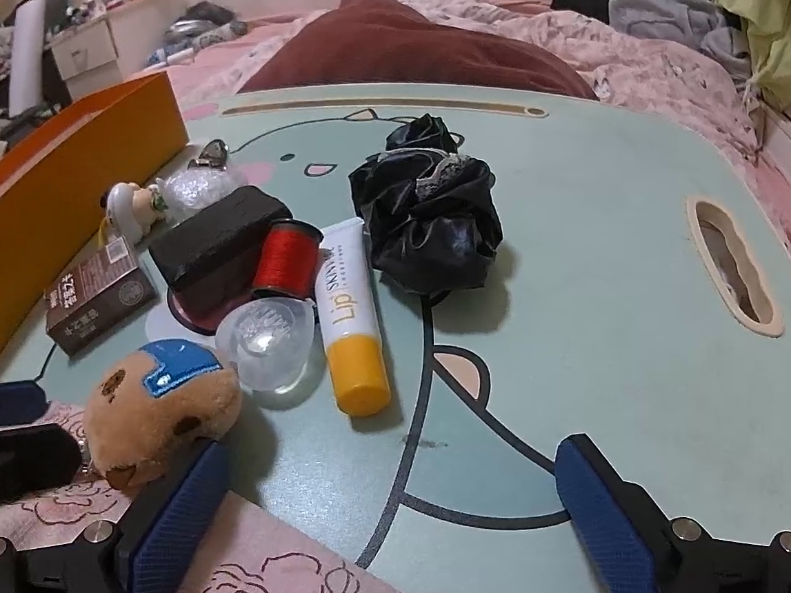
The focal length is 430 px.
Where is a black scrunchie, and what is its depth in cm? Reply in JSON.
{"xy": [431, 217], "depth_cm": 14.8}
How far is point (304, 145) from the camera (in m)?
0.262
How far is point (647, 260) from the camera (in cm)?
16.7
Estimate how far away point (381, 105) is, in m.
0.300
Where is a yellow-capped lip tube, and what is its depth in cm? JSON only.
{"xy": [352, 316], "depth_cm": 13.5}
